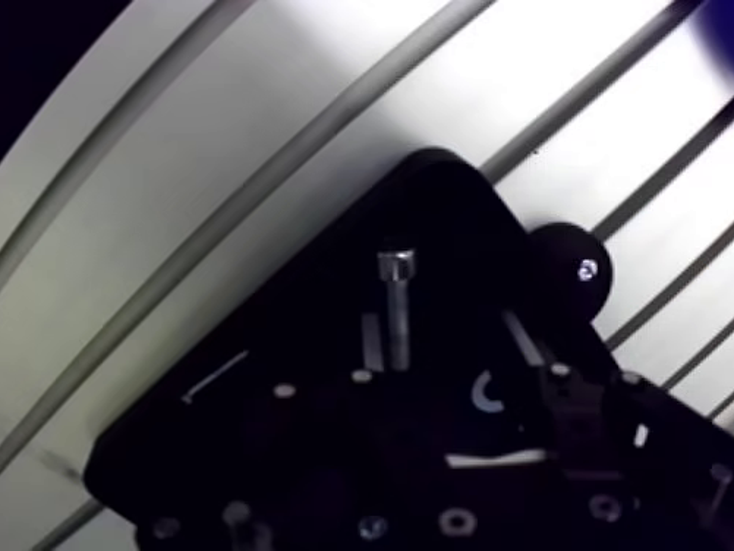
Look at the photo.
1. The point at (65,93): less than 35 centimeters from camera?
Yes.
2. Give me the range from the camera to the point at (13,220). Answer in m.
The z-distance from the camera to the point at (13,220) is 0.173 meters.
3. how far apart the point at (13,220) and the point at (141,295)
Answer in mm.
Measured point to point, the point at (13,220) and the point at (141,295) are 57 millimeters apart.
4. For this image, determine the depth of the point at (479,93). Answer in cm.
The distance from the camera to the point at (479,93) is 17.8 centimeters.
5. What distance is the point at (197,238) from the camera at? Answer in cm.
The depth of the point at (197,238) is 19.2 centimeters.
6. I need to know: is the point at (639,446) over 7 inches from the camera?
No.
